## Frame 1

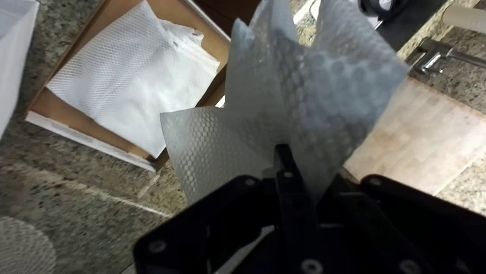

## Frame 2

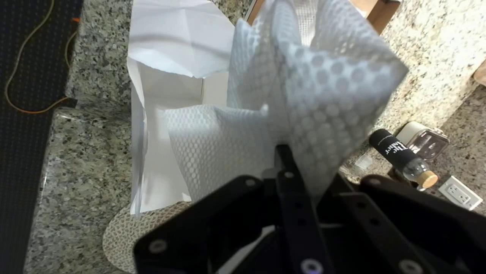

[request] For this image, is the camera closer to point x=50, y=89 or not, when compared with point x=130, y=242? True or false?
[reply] False.
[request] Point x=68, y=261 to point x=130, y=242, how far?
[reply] ~16.0 cm.
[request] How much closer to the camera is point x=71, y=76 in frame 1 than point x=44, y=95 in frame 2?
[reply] 77.0 cm.
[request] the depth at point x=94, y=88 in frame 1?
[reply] ~58.2 cm.
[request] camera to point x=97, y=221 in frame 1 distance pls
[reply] ~68.3 cm.
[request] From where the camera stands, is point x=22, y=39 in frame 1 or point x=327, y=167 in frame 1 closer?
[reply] Point x=327, y=167 in frame 1.
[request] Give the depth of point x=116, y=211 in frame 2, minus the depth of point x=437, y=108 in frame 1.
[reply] -67.8 cm.
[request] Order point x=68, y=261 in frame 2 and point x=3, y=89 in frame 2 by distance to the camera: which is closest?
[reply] Point x=68, y=261 in frame 2.
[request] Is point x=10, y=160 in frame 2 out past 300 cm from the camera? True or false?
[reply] False.
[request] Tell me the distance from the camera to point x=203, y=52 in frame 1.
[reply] ~65.6 cm.
